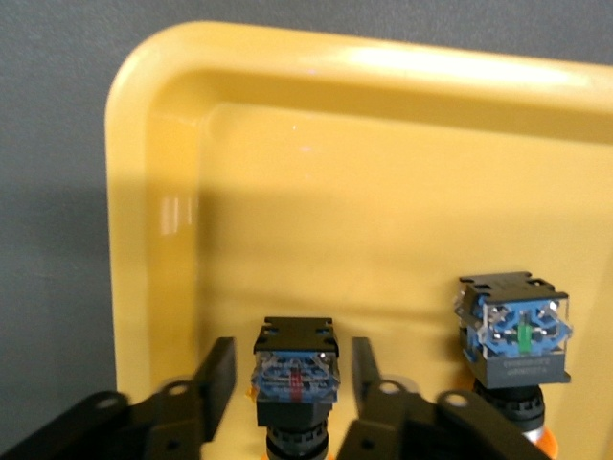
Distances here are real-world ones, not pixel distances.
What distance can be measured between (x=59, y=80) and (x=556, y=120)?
0.202 m

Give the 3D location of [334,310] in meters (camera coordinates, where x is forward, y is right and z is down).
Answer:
(0.177, 0.012, 0.037)

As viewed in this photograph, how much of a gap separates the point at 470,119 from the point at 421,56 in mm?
39

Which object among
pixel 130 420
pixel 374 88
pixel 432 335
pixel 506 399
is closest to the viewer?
pixel 130 420

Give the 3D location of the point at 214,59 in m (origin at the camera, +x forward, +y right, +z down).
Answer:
(0.124, -0.032, -0.058)

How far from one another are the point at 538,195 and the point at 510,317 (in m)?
0.057

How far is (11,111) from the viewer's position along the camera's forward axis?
0.516ft

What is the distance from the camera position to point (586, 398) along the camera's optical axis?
0.619 feet

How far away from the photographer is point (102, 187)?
16.5 centimetres

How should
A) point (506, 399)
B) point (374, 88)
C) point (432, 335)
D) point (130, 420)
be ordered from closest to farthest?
point (130, 420)
point (374, 88)
point (506, 399)
point (432, 335)

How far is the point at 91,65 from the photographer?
152mm

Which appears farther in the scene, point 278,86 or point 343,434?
point 343,434

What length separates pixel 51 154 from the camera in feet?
0.531

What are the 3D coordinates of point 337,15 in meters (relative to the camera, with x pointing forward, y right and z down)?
(0.147, 0.011, -0.086)

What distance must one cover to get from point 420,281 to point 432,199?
0.127ft

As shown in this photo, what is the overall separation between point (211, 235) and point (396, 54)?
0.344 feet

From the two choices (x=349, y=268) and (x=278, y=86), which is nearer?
(x=278, y=86)

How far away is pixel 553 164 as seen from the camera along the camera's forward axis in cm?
16.0

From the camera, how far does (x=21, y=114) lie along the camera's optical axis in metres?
0.158

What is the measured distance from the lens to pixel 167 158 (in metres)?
0.137

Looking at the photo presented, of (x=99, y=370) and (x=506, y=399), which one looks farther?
(x=99, y=370)

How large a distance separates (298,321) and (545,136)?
0.439 ft

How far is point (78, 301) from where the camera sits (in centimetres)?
18.0
